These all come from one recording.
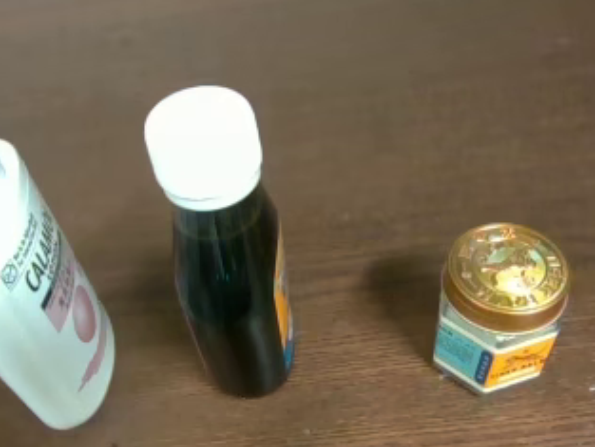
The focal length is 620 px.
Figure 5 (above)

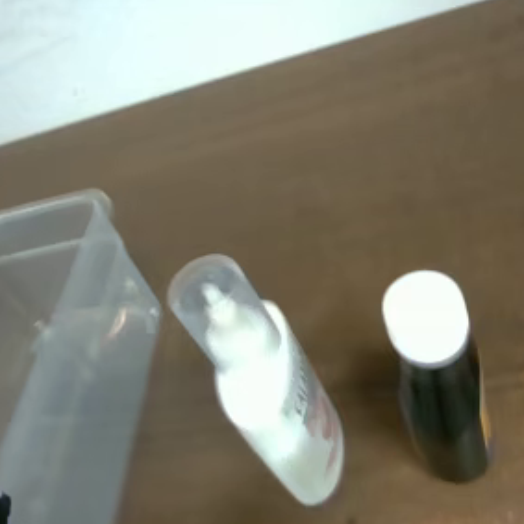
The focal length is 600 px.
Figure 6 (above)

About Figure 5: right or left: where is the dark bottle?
Left
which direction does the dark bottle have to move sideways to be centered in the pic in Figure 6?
Left
